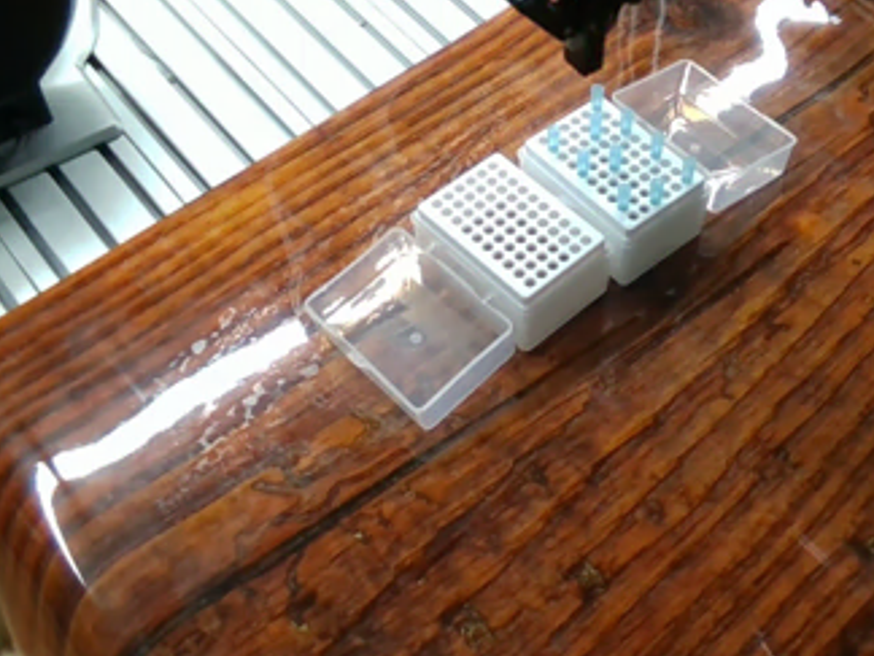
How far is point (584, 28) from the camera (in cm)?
72.0
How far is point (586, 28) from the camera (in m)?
0.721
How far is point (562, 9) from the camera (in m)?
0.716
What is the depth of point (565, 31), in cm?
70.9
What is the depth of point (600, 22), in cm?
73.0
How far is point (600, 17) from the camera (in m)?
0.726
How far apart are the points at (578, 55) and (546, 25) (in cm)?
5.2
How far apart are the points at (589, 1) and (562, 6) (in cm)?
2.6
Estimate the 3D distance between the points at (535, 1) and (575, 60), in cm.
7.7
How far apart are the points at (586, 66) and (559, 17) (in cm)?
5.6
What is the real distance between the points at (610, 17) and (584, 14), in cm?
2.4
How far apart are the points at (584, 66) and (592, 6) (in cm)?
5.1
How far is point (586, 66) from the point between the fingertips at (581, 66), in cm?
1.6
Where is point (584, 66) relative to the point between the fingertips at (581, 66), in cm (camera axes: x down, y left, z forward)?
0.3, -0.2, -1.6
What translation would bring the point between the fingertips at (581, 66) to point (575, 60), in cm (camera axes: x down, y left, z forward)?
0.0, 0.3, -1.9
